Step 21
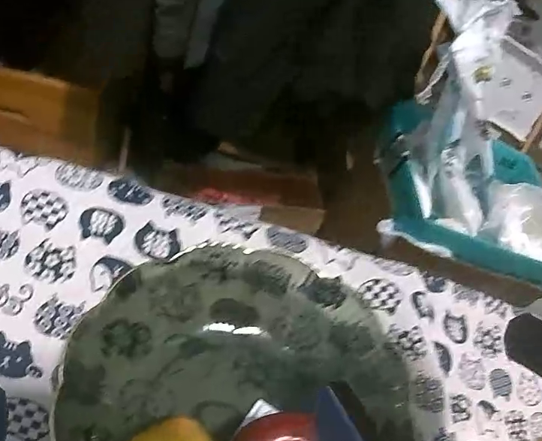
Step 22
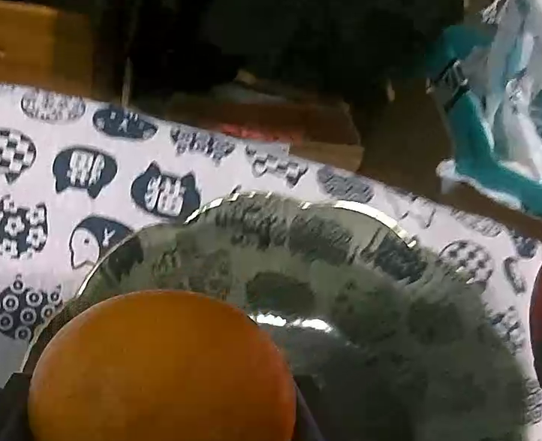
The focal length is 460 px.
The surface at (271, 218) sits 268 millimetres from the camera.
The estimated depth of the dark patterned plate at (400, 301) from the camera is 272 millimetres.
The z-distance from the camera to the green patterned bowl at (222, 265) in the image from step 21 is 380 millimetres.
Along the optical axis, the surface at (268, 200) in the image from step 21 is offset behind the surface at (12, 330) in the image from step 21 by 512 millimetres.
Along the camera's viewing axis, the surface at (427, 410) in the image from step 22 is 237 millimetres out.
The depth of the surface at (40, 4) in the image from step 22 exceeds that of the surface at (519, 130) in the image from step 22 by 88 millimetres.
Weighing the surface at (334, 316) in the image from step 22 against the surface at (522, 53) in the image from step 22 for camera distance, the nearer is the surface at (334, 316) in the image from step 22.
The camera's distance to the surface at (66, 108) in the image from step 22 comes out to 264 millimetres.
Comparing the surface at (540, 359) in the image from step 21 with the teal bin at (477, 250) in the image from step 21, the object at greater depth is the teal bin at (477, 250) in the image from step 21.
